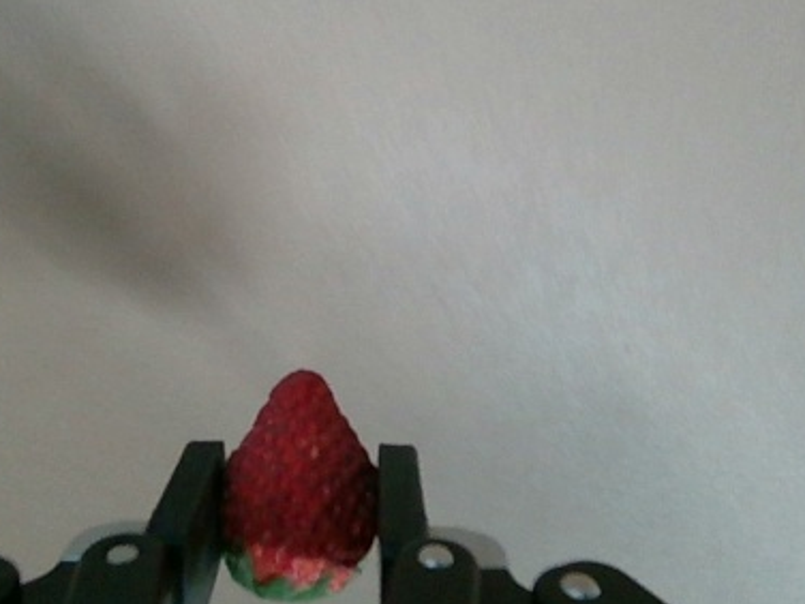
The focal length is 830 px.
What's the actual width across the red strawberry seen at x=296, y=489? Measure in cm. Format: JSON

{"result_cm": 2.7}

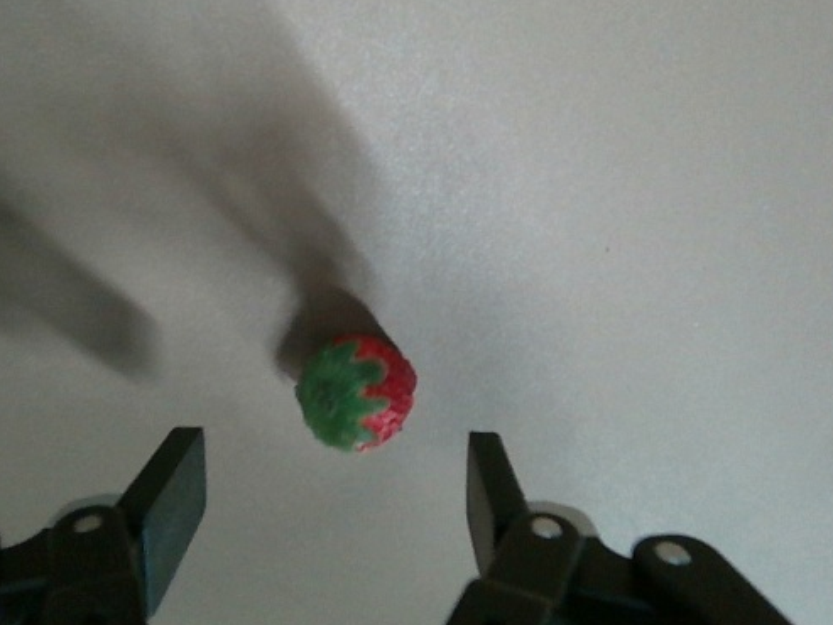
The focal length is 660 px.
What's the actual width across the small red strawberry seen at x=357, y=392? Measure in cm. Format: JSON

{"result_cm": 3.2}

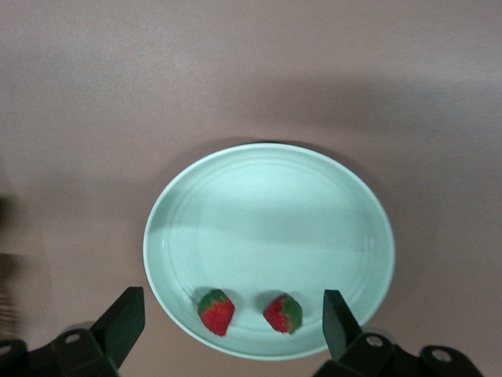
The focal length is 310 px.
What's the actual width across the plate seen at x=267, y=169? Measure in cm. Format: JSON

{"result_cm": 19.7}

